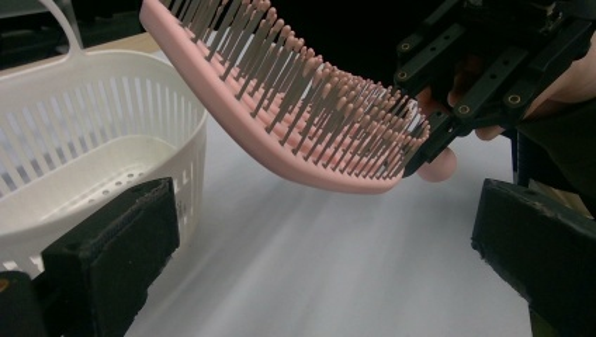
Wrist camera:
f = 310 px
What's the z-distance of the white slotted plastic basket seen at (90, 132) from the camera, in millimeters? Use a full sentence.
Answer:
Relative to the camera, the white slotted plastic basket seen at (90, 132) sits at a depth of 222 mm.
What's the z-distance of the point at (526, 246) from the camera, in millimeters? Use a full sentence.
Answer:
Relative to the camera, the point at (526, 246) sits at a depth of 69 mm.
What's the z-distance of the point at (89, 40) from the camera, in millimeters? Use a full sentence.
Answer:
Relative to the camera, the point at (89, 40) sits at a depth of 1748 mm.
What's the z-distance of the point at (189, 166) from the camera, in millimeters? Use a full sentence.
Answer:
Relative to the camera, the point at (189, 166) sits at a depth of 167 mm.
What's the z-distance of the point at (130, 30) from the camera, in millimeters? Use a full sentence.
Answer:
Relative to the camera, the point at (130, 30) sits at a depth of 1934 mm.
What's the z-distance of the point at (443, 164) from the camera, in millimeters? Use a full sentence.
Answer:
Relative to the camera, the point at (443, 164) sits at a depth of 210 mm.
